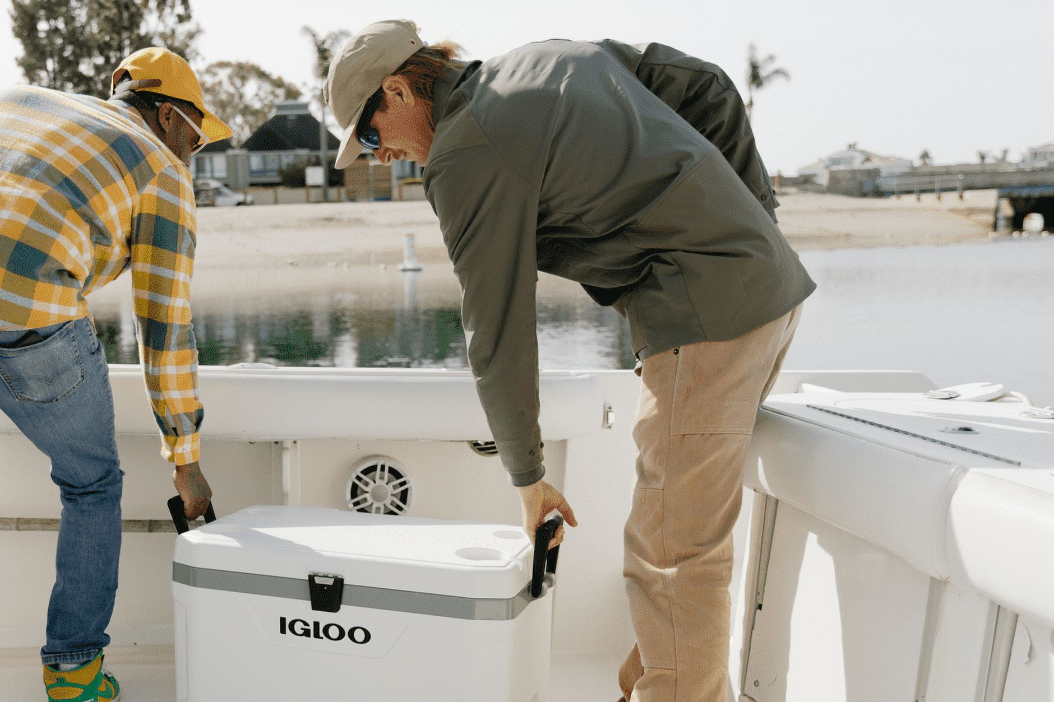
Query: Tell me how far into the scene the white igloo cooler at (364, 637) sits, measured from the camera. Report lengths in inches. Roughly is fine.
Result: Roughly 83in from the viewpoint.
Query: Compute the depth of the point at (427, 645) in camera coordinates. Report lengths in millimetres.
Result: 2081mm.
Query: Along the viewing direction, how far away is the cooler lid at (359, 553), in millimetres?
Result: I'd estimate 2106mm.
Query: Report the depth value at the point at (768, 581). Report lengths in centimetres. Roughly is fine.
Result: 195cm or so.
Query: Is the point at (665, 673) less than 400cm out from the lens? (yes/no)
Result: yes
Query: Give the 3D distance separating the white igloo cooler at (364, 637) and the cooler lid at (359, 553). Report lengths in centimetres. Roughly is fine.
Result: Approximately 16cm.
